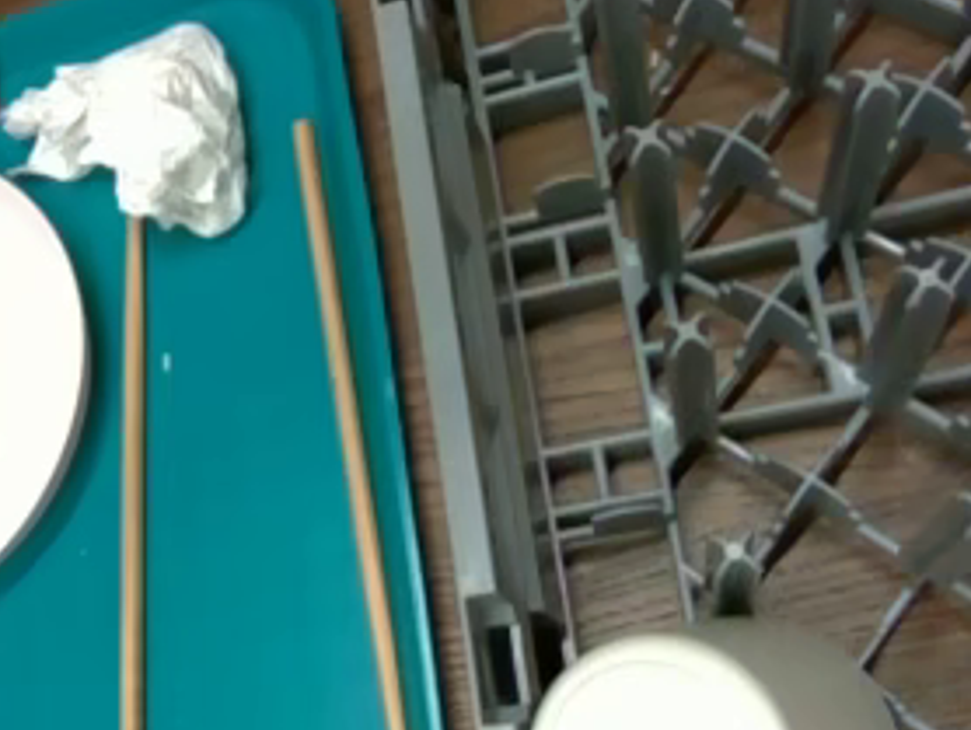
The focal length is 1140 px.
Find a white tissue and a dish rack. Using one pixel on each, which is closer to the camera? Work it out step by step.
White tissue: at (137, 113), depth ≈ 39.3 cm
Dish rack: at (937, 200), depth ≈ 32.3 cm
Compare the depths: 32.3 < 39.3
Closer: dish rack
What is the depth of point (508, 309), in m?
0.36
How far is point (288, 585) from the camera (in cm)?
37.9
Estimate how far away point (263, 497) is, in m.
0.39
